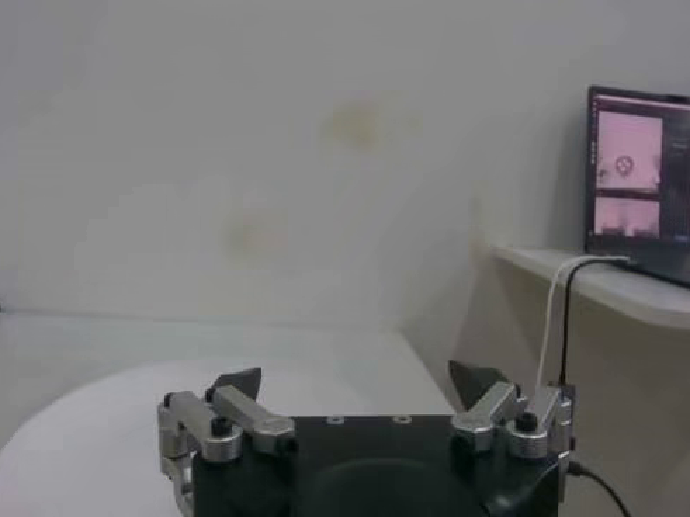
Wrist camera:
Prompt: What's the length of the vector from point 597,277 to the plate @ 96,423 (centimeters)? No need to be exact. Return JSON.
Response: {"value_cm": 54}

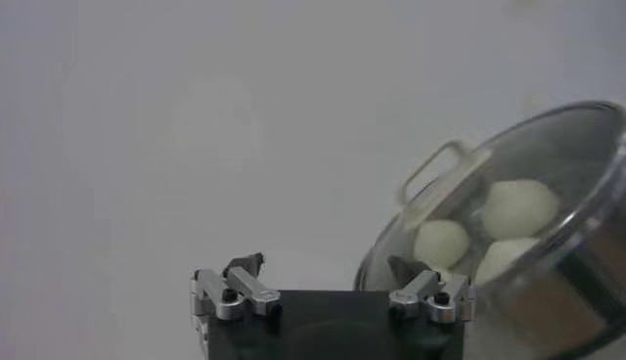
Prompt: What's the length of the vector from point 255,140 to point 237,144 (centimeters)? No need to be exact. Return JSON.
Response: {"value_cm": 4}

